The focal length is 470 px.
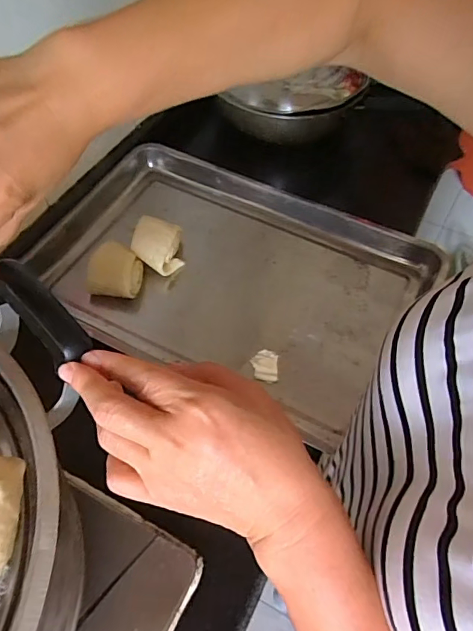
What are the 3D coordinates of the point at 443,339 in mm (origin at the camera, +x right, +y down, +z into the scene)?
(122, 14, 276)

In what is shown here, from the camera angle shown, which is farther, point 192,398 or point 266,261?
point 266,261

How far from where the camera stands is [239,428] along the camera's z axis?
264 mm

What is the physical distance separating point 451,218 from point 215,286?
1.015 metres

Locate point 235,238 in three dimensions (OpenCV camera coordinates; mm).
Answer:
(-2, -135, 825)

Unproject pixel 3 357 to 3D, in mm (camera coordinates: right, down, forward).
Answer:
(-175, 31, 352)

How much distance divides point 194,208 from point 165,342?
0.281 m

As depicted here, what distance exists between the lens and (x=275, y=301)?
755 millimetres

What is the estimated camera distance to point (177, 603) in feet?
1.693

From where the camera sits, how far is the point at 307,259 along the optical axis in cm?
79.9

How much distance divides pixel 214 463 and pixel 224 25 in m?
0.269

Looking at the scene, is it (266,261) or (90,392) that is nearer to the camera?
(90,392)

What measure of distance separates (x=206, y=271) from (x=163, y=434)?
1.796 feet

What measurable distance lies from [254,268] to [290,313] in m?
0.110

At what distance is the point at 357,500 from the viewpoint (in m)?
0.342

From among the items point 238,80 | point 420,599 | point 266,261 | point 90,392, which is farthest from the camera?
point 266,261

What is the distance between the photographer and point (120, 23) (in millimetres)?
279

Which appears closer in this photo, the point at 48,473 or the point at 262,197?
the point at 48,473

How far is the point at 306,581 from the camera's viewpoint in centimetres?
26.1

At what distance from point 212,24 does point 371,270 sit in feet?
1.809

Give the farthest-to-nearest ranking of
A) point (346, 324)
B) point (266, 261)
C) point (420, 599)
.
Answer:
1. point (266, 261)
2. point (346, 324)
3. point (420, 599)

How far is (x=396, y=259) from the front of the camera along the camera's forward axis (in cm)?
78.0

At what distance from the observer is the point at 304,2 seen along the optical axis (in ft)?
0.985
